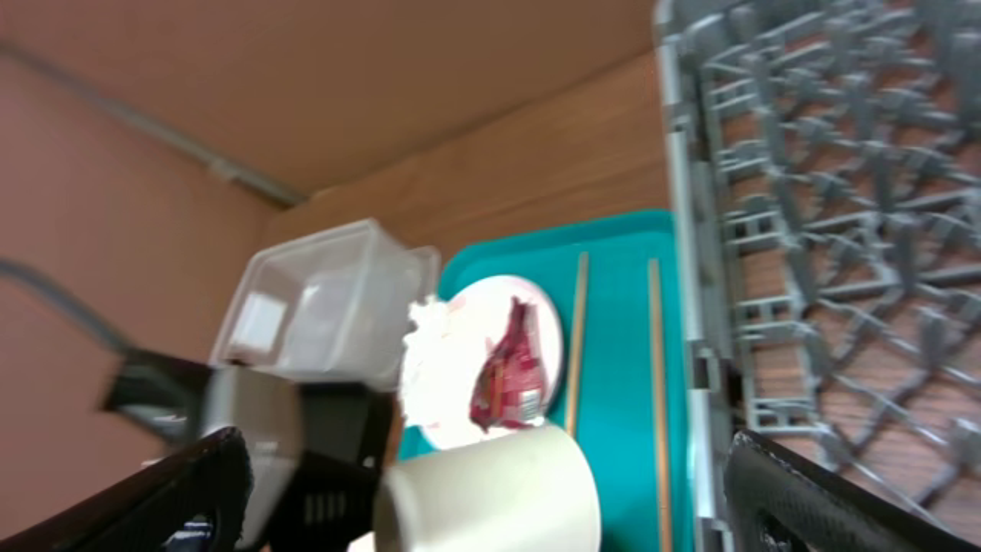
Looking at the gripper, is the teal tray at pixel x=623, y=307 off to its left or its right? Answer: right
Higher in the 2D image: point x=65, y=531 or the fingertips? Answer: the fingertips
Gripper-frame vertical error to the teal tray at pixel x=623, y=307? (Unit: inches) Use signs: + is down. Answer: 5.5
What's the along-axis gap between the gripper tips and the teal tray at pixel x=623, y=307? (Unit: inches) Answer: 12.5
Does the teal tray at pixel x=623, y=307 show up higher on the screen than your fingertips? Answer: yes
